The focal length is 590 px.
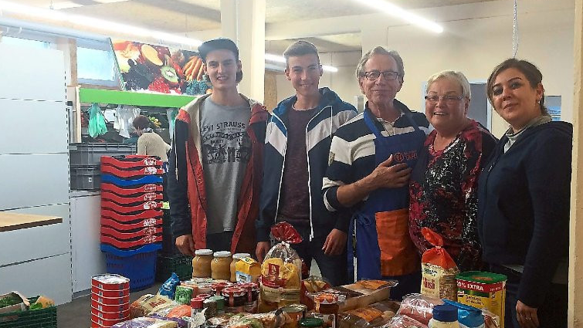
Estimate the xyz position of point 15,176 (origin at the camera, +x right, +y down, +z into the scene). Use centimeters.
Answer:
(-248, 11, 541)

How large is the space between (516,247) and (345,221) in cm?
88

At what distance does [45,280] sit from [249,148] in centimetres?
338

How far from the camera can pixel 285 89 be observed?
60.4 ft

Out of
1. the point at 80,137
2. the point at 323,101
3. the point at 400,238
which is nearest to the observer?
the point at 400,238

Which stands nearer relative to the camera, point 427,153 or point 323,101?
point 427,153

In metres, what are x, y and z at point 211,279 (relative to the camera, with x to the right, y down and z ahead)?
(-0.30, 0.44, 2.25)

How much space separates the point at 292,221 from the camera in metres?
3.04

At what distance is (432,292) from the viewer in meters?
1.98

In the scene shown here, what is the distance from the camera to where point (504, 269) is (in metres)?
2.26

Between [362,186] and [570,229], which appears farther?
[362,186]

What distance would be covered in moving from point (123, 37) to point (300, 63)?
10.5 meters

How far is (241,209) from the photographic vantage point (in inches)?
127

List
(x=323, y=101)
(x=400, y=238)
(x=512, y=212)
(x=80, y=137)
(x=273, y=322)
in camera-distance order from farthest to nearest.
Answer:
(x=80, y=137)
(x=323, y=101)
(x=400, y=238)
(x=512, y=212)
(x=273, y=322)

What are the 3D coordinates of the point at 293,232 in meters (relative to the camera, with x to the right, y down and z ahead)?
(0.01, 0.27, 2.28)

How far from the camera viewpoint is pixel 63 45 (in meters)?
9.53

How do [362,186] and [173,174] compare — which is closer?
[362,186]

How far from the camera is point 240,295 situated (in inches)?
76.5

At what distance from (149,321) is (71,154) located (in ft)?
14.7

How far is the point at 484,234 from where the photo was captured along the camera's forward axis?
2.27 metres

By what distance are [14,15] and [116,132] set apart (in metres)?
5.84

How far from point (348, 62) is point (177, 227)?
14490 mm

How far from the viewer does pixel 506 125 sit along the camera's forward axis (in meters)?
9.86
